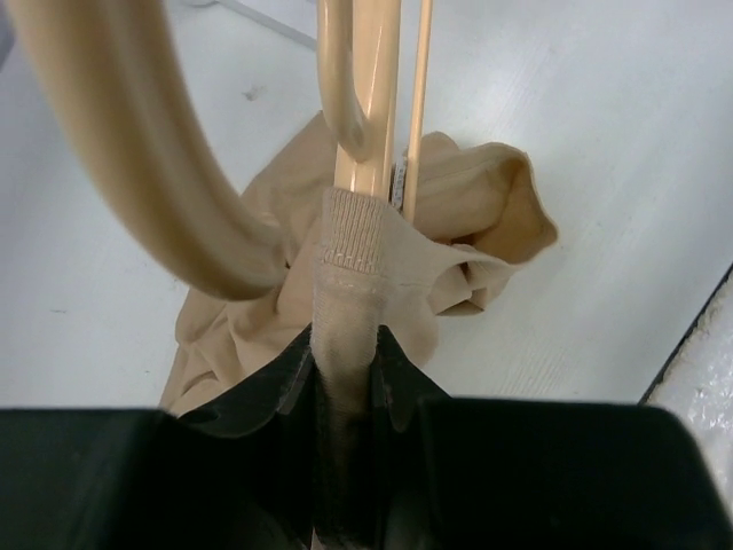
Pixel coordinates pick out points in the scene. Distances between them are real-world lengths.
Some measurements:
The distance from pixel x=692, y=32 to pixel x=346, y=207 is 16.7 inches.
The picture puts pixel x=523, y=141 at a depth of 15.3 inches.
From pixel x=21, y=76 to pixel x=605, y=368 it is 25.2 inches.
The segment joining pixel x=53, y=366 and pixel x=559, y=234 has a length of 20.1 inches.
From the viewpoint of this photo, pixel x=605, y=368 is 14.9 inches away.
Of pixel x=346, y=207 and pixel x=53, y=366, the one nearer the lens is pixel x=346, y=207.
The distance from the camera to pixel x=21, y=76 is 18.2 inches.
